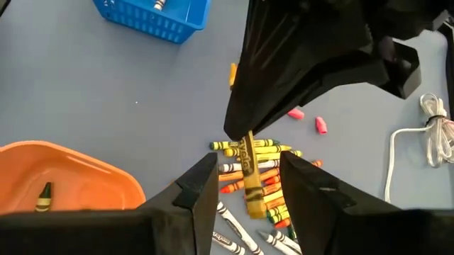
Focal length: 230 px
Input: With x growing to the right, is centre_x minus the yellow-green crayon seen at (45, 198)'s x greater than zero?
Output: Yes
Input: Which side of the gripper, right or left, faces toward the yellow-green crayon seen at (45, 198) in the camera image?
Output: Left
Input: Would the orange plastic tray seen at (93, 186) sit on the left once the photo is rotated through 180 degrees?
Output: No
